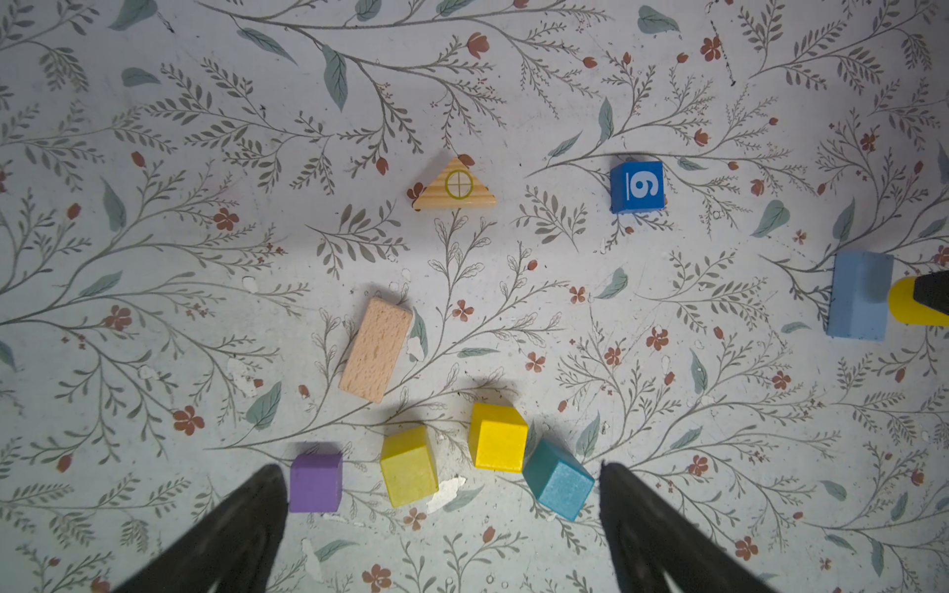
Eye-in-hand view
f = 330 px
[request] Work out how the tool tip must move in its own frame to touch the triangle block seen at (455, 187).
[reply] right by 8 mm, up by 48 mm, forward by 162 mm
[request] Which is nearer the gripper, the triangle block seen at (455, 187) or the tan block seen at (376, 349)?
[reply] the tan block
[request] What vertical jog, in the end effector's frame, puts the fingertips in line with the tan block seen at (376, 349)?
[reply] down by 40 mm
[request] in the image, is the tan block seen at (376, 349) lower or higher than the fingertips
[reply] higher
